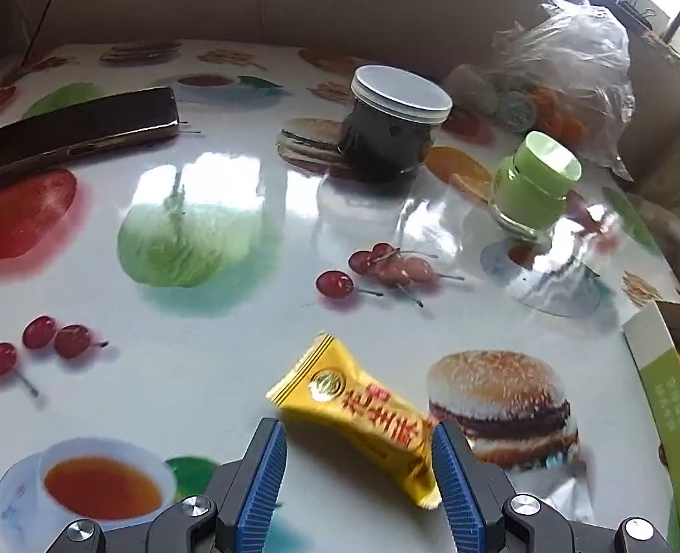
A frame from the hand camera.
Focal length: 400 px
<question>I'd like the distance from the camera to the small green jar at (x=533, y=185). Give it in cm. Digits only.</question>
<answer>24.6</answer>
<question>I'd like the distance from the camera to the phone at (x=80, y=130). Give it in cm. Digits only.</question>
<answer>23.0</answer>
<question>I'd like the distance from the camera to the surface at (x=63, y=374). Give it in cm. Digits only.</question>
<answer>14.0</answer>
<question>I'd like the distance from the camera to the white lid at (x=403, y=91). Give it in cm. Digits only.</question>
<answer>24.5</answer>
